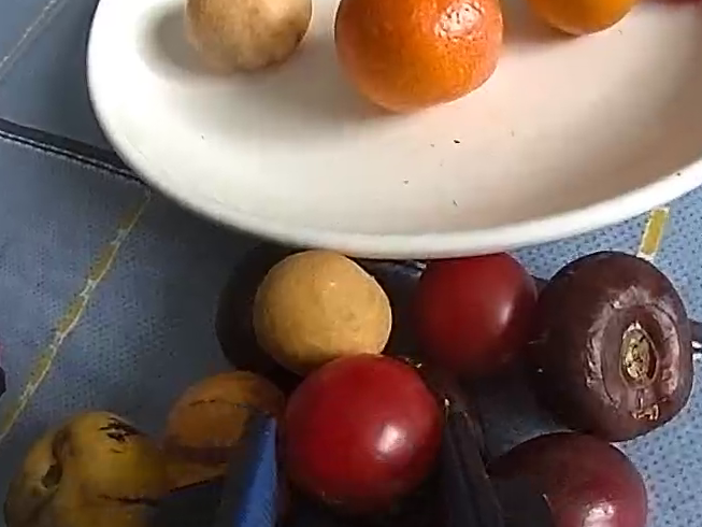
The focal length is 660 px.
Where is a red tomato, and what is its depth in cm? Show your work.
Location: (359, 432)
Opposite edges: (346, 510), (374, 355)
Size in pixels = √((374 - 346)² + (510 - 355)²) = 158 px
Actual size ≈ 2.9 cm
Depth = focal length · actual size / size in pixels = 660 · 2.9 / 158 = 12.1 cm
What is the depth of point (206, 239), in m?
0.206
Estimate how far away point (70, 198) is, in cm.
23.5
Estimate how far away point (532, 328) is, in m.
0.138
